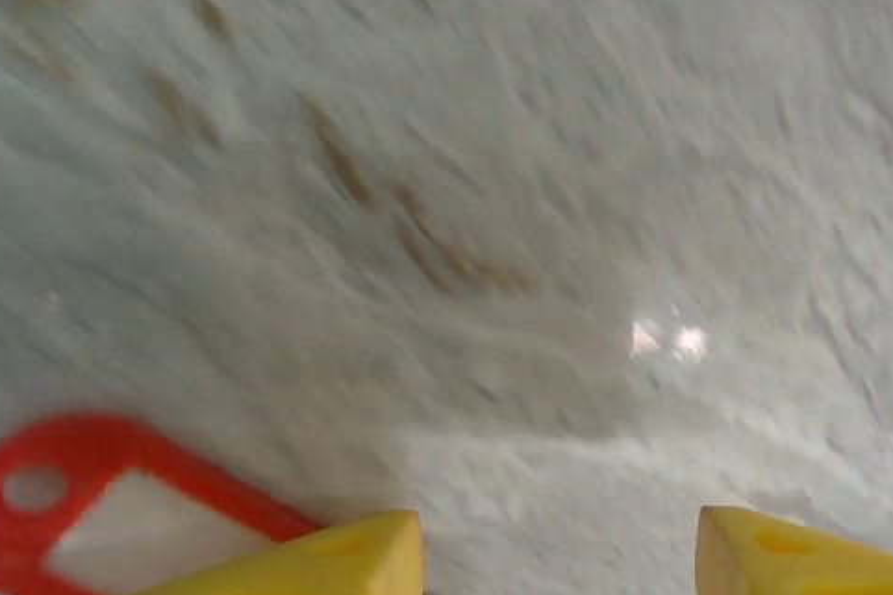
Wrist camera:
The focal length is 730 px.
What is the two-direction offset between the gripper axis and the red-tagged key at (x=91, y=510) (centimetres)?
5.6 cm left, 0.9 cm up.
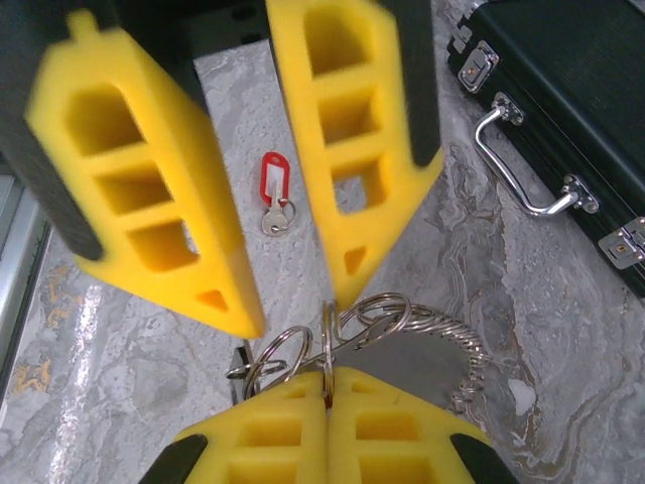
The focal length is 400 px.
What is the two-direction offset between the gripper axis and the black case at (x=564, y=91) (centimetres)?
19.1 cm right, 4.9 cm up.
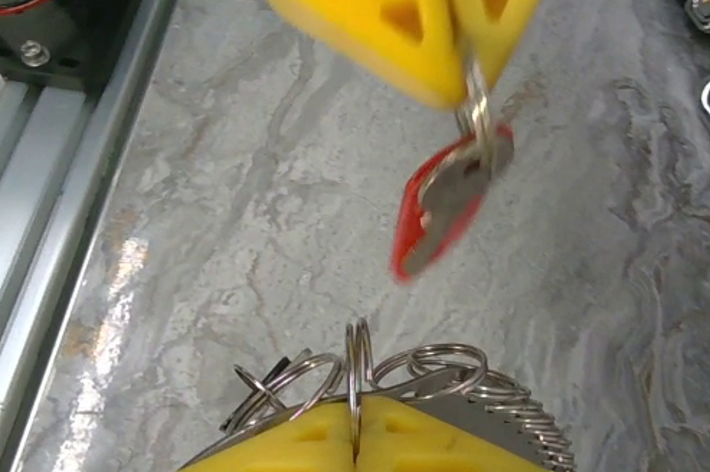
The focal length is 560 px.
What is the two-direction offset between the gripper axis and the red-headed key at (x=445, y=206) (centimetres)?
1.5 cm right, 3.3 cm up.
